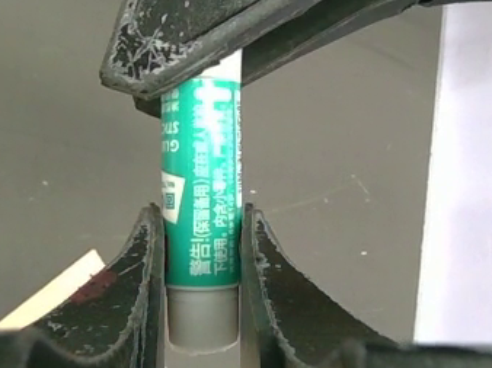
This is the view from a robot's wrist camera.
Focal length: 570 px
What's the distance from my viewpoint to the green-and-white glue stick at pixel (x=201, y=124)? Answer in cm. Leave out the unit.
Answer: 12.9
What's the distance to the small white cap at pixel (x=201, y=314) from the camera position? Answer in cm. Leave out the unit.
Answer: 8.6
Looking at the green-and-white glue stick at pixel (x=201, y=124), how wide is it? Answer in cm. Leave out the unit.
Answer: 1.8
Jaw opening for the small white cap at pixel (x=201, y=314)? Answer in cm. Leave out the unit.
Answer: 1.0
